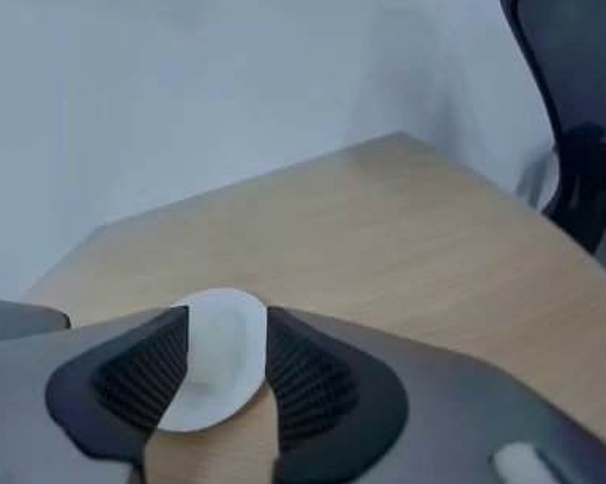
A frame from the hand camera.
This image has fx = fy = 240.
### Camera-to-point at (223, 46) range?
39.3 cm.

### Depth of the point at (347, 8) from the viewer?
37.4 cm.

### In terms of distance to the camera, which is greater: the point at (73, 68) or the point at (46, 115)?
The point at (46, 115).

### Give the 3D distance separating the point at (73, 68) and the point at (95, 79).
9.7 cm.

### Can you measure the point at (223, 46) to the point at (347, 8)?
28.8 cm.

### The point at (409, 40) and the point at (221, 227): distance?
57.2 cm.

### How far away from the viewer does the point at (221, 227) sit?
41.3 cm.

